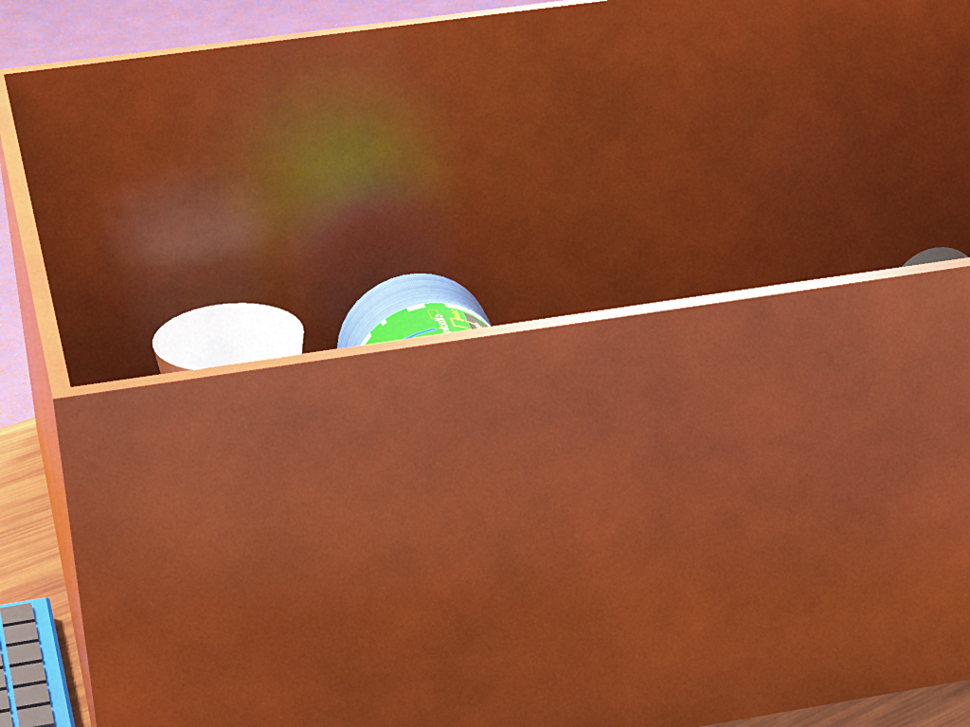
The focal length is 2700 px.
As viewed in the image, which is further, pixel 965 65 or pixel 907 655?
pixel 965 65

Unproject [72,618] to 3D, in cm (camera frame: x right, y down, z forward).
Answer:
(-20.8, 12.8, 135.8)

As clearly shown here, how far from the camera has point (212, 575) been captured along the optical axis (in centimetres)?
117.1

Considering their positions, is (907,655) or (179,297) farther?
(179,297)

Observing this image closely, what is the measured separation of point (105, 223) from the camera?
151.1cm

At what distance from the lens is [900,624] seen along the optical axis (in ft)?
4.16

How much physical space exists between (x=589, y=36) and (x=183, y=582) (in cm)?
49.4

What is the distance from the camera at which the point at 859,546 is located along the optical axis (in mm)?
1243

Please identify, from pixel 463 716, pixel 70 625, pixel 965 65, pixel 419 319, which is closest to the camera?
pixel 463 716

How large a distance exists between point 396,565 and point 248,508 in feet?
0.24

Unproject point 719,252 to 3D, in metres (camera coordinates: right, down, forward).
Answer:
(0.140, -0.066, 1.609)

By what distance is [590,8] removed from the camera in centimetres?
152.2

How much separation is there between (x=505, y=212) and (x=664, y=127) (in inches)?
4.12

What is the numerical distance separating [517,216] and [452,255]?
0.04m

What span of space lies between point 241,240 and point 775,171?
319 mm

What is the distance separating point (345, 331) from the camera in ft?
4.95

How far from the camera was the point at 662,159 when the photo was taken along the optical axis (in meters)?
1.57

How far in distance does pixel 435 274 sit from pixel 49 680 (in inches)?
15.12

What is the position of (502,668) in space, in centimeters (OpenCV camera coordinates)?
(0.8, 13.9, 122.7)

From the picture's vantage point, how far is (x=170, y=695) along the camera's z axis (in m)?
1.19

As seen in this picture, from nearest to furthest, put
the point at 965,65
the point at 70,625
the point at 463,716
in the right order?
the point at 463,716, the point at 70,625, the point at 965,65

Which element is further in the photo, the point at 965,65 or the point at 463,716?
the point at 965,65

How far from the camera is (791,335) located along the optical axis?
1.19 meters
